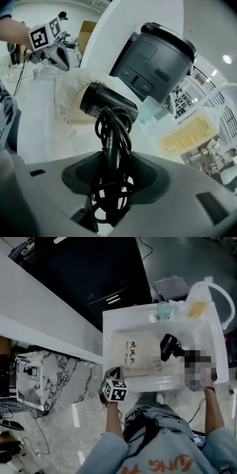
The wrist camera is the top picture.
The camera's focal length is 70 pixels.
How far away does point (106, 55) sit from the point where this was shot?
about 45.0cm
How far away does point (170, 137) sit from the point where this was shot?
about 20.8cm
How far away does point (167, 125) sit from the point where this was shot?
about 22.1cm
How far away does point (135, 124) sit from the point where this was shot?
about 30.4cm
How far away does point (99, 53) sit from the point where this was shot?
about 40.9cm
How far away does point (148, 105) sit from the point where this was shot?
about 26.7cm
